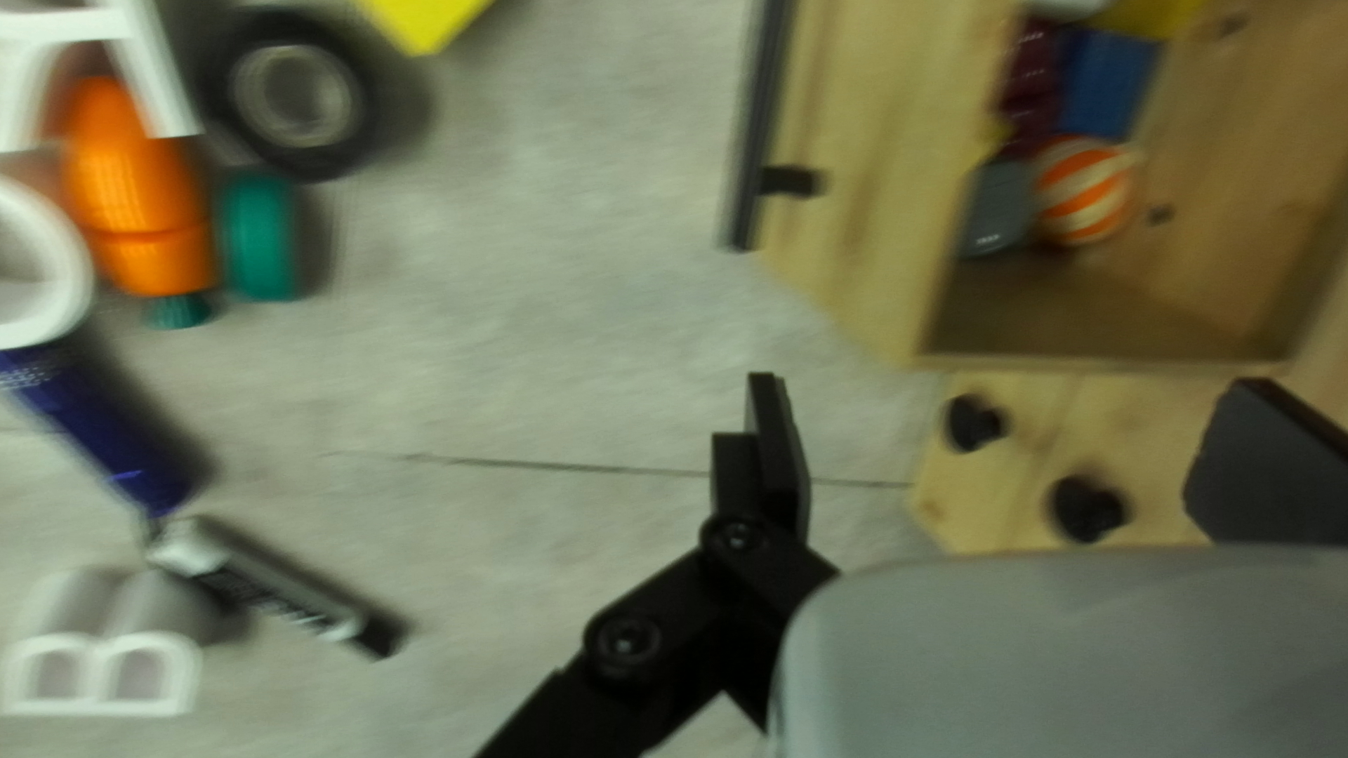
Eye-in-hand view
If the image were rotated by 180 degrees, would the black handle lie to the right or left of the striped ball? Right
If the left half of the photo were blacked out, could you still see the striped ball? Yes
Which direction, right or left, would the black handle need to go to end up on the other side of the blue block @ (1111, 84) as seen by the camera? Right
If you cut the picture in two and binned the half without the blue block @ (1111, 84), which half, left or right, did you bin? Left
